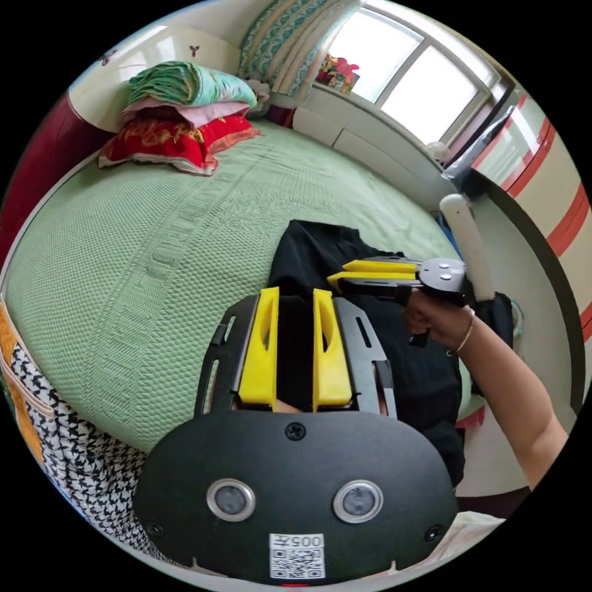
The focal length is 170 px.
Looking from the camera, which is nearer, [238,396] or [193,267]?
[238,396]

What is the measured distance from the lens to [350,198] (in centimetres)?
56.5

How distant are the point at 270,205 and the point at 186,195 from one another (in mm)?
191

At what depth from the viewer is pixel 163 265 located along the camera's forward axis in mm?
205

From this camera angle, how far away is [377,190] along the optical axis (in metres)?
0.854

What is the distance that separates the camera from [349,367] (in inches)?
2.89

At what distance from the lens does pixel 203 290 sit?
218 millimetres

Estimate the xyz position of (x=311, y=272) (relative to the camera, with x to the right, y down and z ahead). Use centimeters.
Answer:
(2.0, -4.6, 28.8)

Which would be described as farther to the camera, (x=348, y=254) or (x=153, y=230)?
(x=348, y=254)

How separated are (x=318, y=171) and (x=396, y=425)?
825 mm

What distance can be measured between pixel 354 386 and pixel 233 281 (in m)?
0.221

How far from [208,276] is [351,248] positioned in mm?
294

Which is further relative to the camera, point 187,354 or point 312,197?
point 312,197

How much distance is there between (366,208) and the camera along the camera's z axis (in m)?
0.571

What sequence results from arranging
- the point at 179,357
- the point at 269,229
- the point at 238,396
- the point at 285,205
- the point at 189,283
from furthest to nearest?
the point at 285,205, the point at 269,229, the point at 189,283, the point at 179,357, the point at 238,396

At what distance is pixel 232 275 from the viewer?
9.55 inches

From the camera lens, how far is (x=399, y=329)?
331 mm

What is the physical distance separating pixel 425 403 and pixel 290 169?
792 millimetres

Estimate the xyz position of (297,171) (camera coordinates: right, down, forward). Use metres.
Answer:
(-0.007, -0.468, 0.527)

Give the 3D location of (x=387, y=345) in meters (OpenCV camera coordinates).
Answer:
(0.171, 0.086, 0.303)

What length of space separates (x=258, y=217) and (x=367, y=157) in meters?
1.550

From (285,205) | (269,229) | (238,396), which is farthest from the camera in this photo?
(285,205)

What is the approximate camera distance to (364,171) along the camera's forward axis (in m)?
1.022
